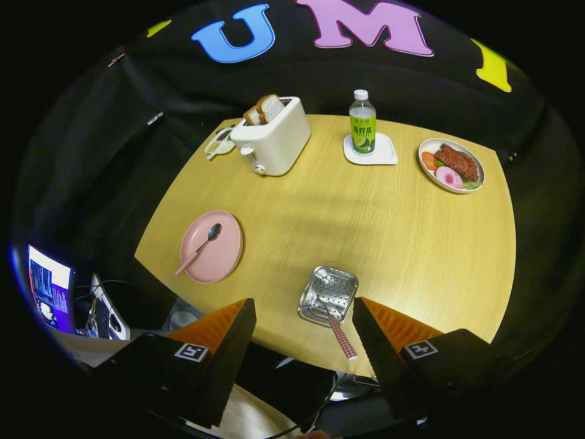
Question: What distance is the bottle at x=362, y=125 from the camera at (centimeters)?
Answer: Maybe 37.9cm.

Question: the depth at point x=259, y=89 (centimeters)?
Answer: The camera is 63.0cm from point x=259, y=89.

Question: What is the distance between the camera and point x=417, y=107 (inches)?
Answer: 18.1in or so.

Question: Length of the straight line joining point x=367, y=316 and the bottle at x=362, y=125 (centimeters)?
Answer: Just about 42.8cm.

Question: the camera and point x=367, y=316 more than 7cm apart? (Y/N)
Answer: Y

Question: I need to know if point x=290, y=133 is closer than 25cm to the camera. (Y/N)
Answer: N

